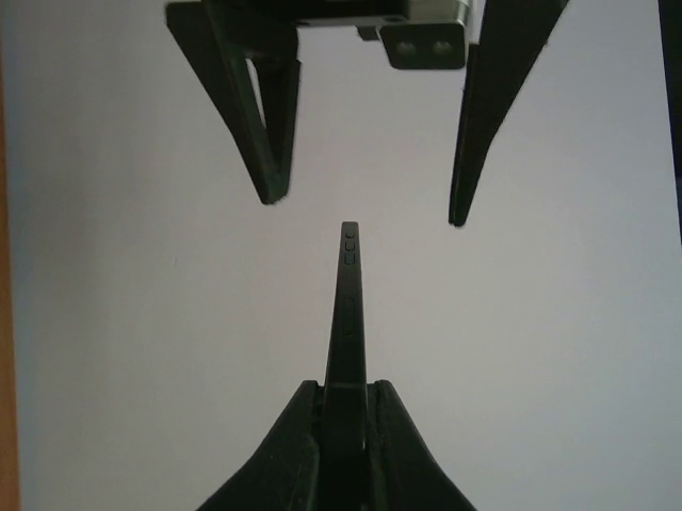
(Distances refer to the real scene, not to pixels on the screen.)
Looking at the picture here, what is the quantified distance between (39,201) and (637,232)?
811 mm

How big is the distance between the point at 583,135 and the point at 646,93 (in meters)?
0.116

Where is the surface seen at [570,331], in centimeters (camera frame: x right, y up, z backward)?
(32.6, -11.1, -58.6)

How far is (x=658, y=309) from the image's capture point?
1.982ft

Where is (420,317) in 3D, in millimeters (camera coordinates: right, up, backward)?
(107, -87, -563)

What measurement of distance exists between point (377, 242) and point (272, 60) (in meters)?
0.410

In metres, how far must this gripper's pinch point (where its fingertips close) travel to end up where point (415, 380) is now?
0.496

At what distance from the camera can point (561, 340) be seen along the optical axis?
0.583m

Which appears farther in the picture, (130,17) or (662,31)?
(662,31)

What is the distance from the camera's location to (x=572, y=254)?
23.09 inches

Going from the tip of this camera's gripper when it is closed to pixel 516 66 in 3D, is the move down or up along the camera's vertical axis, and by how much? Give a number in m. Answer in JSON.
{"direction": "up", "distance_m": 0.084}

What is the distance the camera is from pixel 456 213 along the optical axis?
149 millimetres

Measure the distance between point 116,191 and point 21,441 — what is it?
32.9 centimetres

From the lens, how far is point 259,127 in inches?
6.20

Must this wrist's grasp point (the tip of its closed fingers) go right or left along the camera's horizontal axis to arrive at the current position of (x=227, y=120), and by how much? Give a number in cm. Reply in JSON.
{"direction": "left", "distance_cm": 4.3}

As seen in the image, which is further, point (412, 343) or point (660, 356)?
point (660, 356)

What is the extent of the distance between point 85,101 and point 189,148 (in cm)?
14.1

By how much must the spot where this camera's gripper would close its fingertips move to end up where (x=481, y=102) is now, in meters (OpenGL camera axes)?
(0.040, 0.077, -0.026)

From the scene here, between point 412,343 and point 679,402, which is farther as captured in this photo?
point 679,402

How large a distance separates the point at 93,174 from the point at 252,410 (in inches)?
14.45

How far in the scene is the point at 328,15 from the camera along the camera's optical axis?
15.8cm

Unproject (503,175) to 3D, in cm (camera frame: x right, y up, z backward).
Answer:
(22.3, 10.8, -57.0)

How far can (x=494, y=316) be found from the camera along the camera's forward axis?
572 mm

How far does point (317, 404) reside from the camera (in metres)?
0.084

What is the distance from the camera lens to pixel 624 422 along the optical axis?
1.958 feet
